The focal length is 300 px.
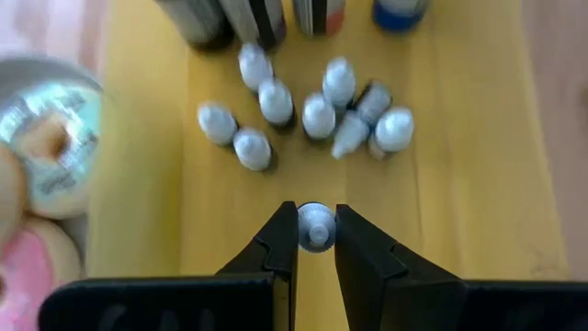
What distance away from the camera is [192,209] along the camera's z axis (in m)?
0.188

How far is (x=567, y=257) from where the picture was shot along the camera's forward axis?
165mm

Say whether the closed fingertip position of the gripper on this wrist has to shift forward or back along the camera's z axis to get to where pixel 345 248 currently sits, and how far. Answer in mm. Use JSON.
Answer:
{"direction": "back", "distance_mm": 23}

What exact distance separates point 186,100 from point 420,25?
0.165 metres

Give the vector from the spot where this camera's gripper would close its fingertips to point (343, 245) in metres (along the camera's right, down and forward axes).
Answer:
(0.004, 0.004, -0.020)

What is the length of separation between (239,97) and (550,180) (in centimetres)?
19.7

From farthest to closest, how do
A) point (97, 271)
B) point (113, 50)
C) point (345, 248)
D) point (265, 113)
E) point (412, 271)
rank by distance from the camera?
1. point (113, 50)
2. point (265, 113)
3. point (97, 271)
4. point (345, 248)
5. point (412, 271)

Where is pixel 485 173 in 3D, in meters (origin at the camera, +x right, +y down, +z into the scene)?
(0.113, 0.003, 0.177)

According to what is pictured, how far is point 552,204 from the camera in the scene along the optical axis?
0.558 ft

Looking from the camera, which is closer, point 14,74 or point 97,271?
point 97,271

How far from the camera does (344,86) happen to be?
0.151m

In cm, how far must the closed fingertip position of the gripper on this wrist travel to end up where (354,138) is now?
7.3

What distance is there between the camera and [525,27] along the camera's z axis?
0.623 ft

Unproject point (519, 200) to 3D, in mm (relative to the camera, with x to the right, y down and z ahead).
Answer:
(131, 19, 172)

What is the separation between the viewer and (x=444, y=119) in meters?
0.184

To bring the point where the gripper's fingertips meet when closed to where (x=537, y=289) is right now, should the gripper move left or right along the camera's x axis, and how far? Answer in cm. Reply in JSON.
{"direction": "right", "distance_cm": 1.9}

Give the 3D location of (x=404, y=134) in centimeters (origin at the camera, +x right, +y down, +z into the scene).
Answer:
(5.2, -1.6, 14.2)

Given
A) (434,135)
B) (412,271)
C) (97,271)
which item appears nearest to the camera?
(412,271)

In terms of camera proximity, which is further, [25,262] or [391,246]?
[25,262]

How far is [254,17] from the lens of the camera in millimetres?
164

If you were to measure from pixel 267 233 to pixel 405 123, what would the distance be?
0.299 ft

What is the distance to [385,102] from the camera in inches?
6.69

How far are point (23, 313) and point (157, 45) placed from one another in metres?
0.179

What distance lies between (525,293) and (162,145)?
19.9cm

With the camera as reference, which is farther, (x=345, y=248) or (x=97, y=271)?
(x=97, y=271)

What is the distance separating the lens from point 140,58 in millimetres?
210
